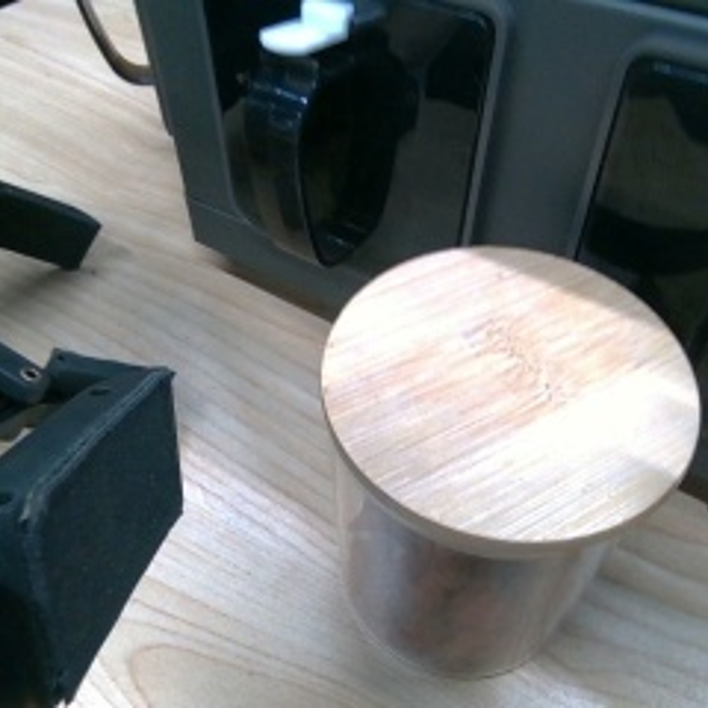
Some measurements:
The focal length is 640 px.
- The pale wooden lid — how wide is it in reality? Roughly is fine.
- 65 millimetres
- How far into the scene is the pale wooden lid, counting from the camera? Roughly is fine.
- 114 millimetres
